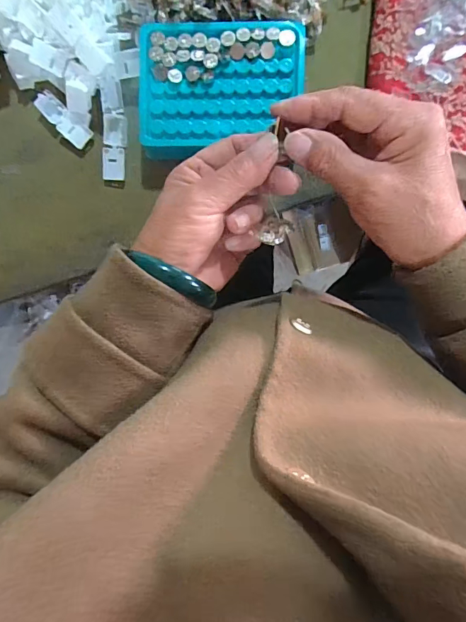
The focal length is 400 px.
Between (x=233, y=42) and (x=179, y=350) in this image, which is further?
(x=233, y=42)

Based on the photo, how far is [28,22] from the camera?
0.320 meters

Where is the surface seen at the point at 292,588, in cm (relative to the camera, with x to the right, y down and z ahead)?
(1.9, 8.9, 12.9)

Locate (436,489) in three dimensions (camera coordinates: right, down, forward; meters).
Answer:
(0.083, 0.073, 0.164)

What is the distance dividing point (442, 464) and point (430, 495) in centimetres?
1.4

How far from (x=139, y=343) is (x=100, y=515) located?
4.39 inches

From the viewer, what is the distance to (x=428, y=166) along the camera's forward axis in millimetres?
214

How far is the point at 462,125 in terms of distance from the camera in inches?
12.74

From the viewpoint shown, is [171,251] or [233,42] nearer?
[171,251]

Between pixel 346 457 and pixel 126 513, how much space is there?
0.099m

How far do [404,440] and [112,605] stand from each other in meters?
0.135

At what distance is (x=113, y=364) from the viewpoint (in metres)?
0.244

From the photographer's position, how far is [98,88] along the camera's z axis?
33.9 cm

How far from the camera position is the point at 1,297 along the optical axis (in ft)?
1.223

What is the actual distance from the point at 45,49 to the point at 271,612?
39.6cm

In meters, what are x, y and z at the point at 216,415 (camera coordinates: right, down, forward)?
(-0.009, 0.054, 0.205)

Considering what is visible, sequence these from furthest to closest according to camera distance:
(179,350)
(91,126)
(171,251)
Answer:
(91,126) > (179,350) > (171,251)

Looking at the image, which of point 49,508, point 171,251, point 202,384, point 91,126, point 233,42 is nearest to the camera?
point 49,508

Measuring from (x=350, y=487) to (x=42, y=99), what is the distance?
14.92 inches

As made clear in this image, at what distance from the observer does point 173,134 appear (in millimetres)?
323

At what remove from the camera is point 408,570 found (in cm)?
10.8

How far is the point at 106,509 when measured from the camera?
0.158 metres

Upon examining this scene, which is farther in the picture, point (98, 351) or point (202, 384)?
point (98, 351)
